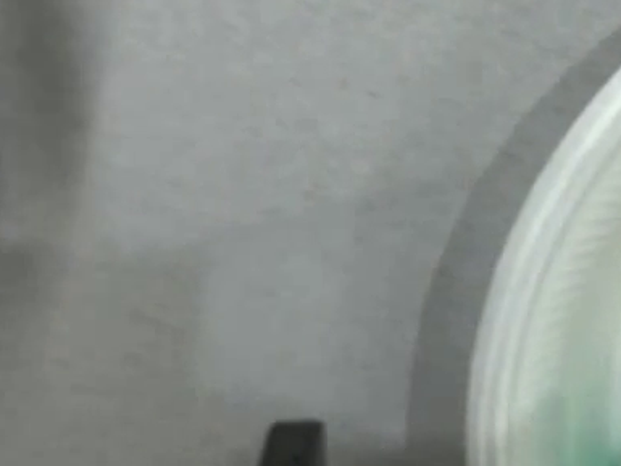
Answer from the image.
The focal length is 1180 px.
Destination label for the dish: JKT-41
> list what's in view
grey surface, part of a round white-rimmed plate or dish, small dark tip at the bottom edge
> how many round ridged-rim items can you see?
one
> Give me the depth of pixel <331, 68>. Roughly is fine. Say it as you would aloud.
Twenty-six centimetres
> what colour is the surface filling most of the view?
grey
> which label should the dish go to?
JKT-41
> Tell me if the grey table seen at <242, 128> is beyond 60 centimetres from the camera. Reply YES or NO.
NO
